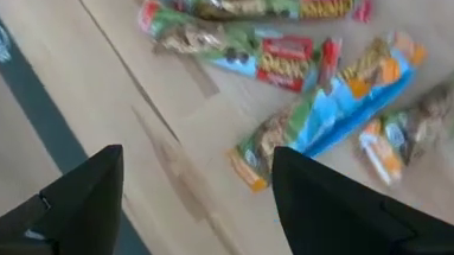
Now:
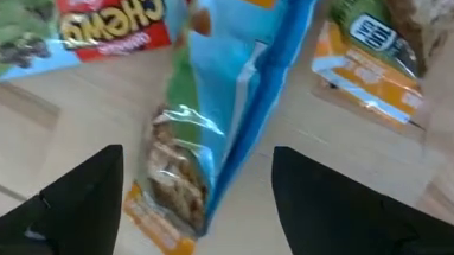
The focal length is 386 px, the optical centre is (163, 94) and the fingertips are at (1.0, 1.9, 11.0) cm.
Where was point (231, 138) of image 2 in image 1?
[306, 148]
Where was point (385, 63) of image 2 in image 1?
[393, 150]
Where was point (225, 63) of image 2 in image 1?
[323, 112]
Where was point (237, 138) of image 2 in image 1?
[307, 150]
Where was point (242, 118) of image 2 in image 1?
[314, 142]
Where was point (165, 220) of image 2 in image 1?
[251, 170]
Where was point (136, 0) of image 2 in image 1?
[298, 64]
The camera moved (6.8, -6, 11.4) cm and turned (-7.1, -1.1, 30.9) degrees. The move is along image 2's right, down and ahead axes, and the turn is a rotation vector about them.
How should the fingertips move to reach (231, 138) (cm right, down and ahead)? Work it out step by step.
Same point in image 1: (306, 148)
Lens distortion: small
Without the rotation = (306, 148) rotated by (7.1, 1.1, -30.9) degrees = (309, 19)
Disparity in y = 19 - 138 = -119 px
Pixels from centre = 19 - 94 = -75 px
Depth = (focal length * move down - pixels from centre * move ahead) / disparity = (386 * (-6) - (-75) * 11.4) / (-119) = (-2316 - (-855)) / (-119) = -1461 / (-119) = 12.3 cm
Right of the camera = (x - centre x) * depth / focal length = (231 - 163) * 12.3 / 386 = 2.2 cm
Down from the camera = (y - centre y) * depth / focal length = (138 - 94) * 12.3 / 386 = 1.4 cm
From the fingertips = (right, down, depth) - fingertips = (2.2, 1.4, 12.3) - (1.0, 1.9, 11.0) = (1.2, -0.5, 1.3) cm
Between the fingers? maybe
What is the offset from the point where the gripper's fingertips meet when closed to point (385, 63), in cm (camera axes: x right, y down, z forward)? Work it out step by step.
Same point in image 1: (393, 150)
Lens distortion: small
Without the rotation = (393, 150) rotated by (7.1, 1.1, -30.9) degrees = (388, -26)
Disparity in y = -26 - 63 = -89 px
Pixels from centre = -26 - 94 = -120 px
Depth = (focal length * move down - pixels from centre * move ahead) / disparity = (386 * (-6) - (-120) * 11.4) / (-89) = (-2316 - (-1368)) / (-89) = -948 / (-89) = 10.7 cm
Right of the camera = (x - centre x) * depth / focal length = (385 - 163) * 10.7 / 386 = 6.2 cm
Down from the camera = (y - centre y) * depth / focal length = (63 - 94) * 10.7 / 386 = -0.9 cm
From the fingertips = (right, down, depth) - fingertips = (6.2, -0.9, 10.7) - (1.0, 1.9, 11.0) = (5.2, -2.8, -0.3) cm
Between the fingers? no
